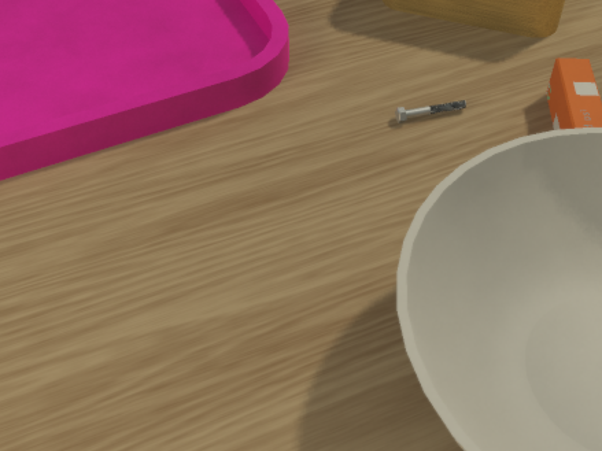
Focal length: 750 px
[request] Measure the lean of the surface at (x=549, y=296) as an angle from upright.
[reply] 86°
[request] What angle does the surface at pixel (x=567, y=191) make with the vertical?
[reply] 39°
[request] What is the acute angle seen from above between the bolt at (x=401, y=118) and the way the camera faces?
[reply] 77°
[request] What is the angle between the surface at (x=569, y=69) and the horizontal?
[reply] 0°
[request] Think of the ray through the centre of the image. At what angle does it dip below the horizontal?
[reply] 49°
